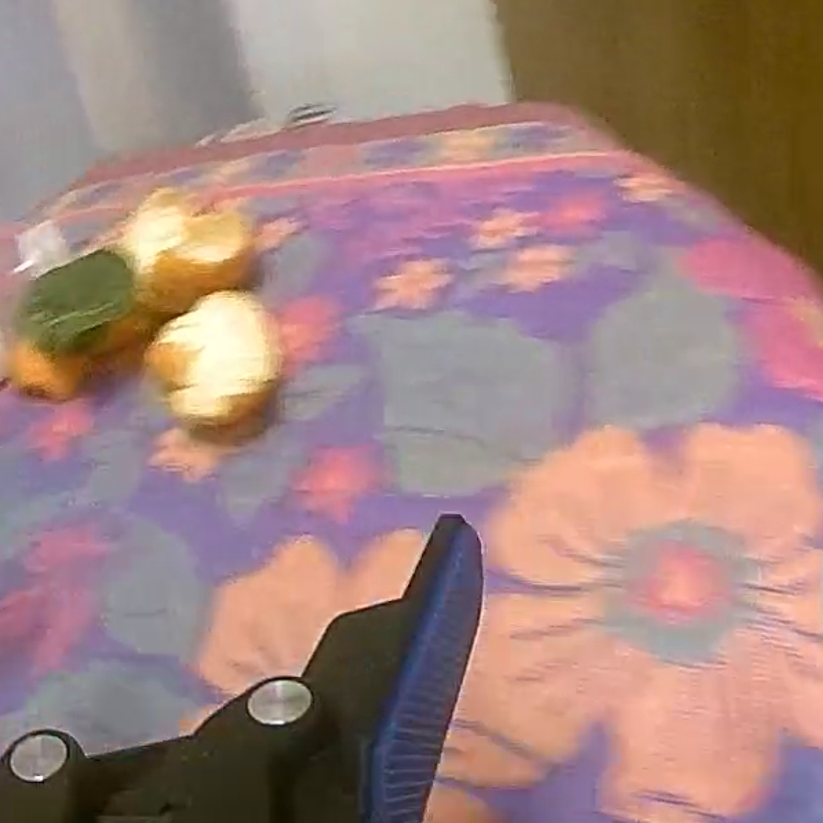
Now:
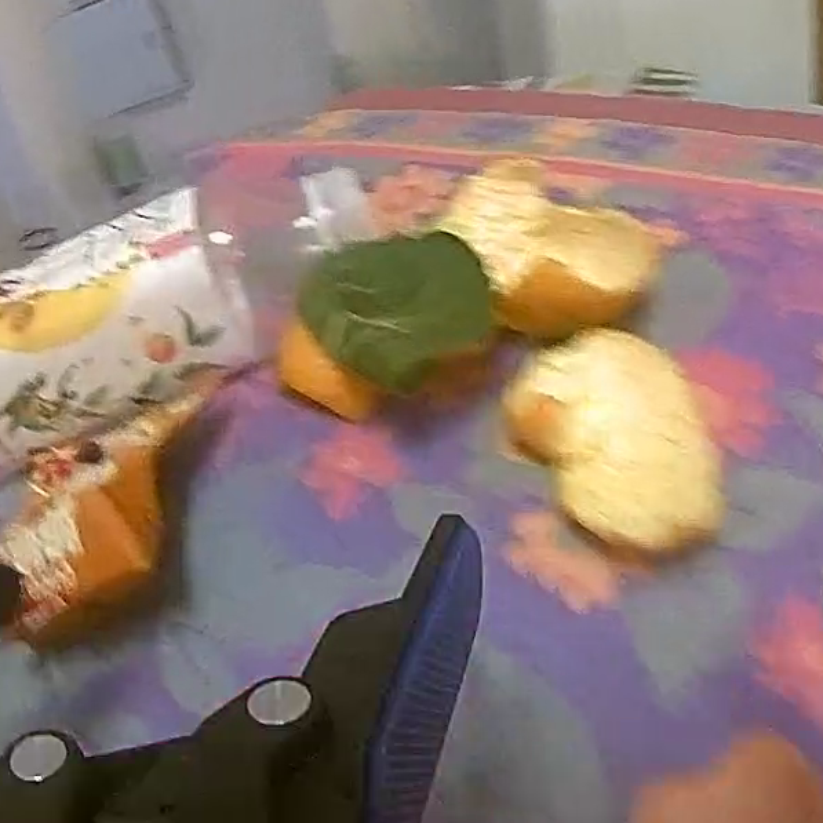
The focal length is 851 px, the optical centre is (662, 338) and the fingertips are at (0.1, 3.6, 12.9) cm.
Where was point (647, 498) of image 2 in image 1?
[227, 397]
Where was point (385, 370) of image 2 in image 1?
[59, 344]
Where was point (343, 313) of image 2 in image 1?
[34, 315]
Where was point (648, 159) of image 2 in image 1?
[284, 175]
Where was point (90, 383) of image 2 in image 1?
out of view
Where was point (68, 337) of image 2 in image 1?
out of view
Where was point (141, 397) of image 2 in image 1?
out of view
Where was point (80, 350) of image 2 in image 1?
out of view
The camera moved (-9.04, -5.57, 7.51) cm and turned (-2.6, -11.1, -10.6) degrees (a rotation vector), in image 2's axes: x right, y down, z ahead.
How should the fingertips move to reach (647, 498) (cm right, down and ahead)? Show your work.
Match in image 1: (227, 397)
Lens distortion: too large to triangulate
Depth by eye ≈ 20.7 cm
Right of the camera = (x - centre x) · depth / focal length = (647 - 662) · 20.7 / 851 = -0.4 cm
Down from the camera = (y - centre y) · depth / focal length = (498 - 338) · 20.7 / 851 = 3.9 cm
From the fingertips = (right, down, depth) - fingertips = (-0.4, 3.9, 20.7) - (0.1, 3.6, 12.9) = (-0.5, 0.3, 7.8) cm
If I closed now, would that point be between the fingertips? no
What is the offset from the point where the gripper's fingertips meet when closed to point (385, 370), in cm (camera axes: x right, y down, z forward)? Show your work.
Match in image 1: (59, 344)
Lens distortion: too large to triangulate
Depth by eye ≈ 22.5 cm
Right of the camera ≈ -7.6 cm
Down from the camera ≈ 0.9 cm
From the fingertips = (right, down, depth) - fingertips = (-7.6, 0.9, 22.5) - (0.1, 3.6, 12.9) = (-7.7, -2.7, 9.6) cm
If I closed now, would that point be between the fingertips? no
